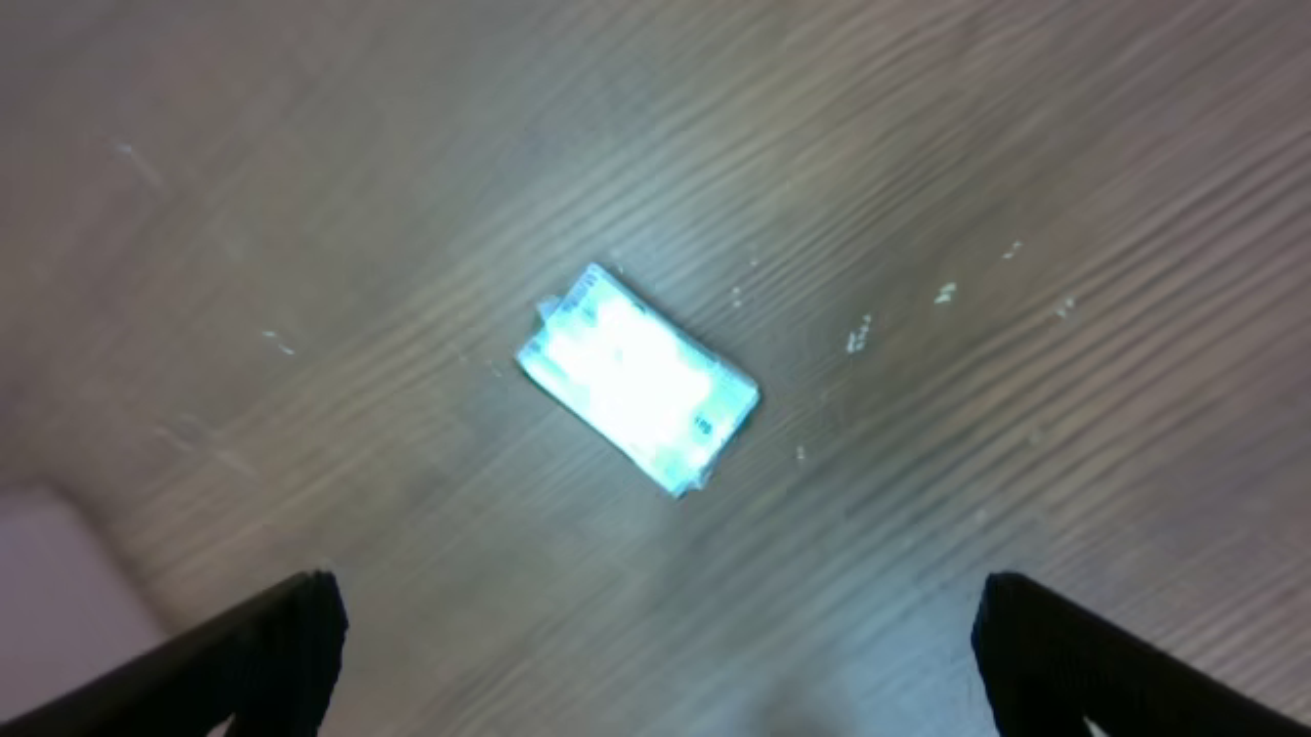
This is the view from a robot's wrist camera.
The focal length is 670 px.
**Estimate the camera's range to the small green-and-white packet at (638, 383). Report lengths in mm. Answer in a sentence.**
In camera coordinates, the small green-and-white packet at (638, 383) has a depth of 266 millimeters.

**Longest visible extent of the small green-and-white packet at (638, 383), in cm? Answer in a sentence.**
The overall length of the small green-and-white packet at (638, 383) works out to 10.2 centimeters.

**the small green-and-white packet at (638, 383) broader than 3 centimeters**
yes

